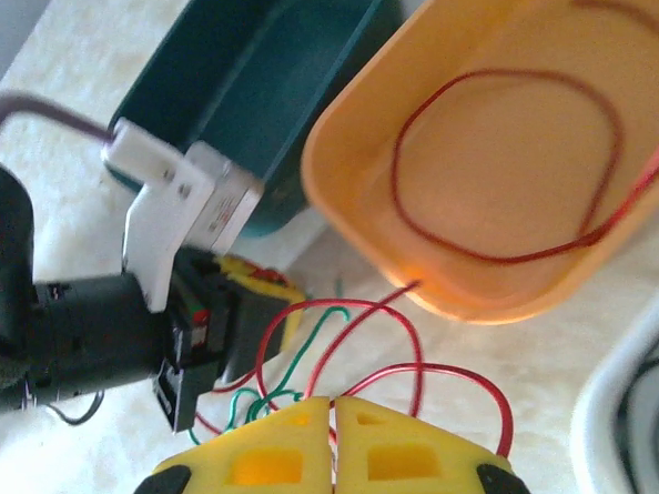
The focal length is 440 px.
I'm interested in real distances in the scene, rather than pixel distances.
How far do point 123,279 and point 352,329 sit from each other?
13.6 centimetres

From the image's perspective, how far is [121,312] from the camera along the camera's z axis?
0.647ft

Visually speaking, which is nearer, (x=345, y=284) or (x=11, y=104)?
(x=11, y=104)

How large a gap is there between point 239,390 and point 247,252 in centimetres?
9.9

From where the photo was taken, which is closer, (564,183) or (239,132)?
(564,183)

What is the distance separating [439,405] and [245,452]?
0.197 metres

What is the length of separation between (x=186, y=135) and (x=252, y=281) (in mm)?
195

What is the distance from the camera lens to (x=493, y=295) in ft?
0.823

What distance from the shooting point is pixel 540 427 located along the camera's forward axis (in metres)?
0.222

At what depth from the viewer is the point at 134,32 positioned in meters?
0.480

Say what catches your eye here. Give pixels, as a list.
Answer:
- red cable [414,368]
- black cable [645,366]

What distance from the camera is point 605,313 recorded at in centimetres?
22.9

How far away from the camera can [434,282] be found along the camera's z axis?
10.43 inches

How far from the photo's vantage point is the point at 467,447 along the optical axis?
0.225ft

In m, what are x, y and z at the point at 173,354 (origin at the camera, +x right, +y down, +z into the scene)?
(-0.074, 0.051, 0.204)

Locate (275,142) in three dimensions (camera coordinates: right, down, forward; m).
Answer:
(-0.043, -0.083, 0.348)

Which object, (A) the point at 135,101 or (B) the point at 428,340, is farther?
(A) the point at 135,101

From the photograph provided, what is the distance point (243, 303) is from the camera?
0.729 feet
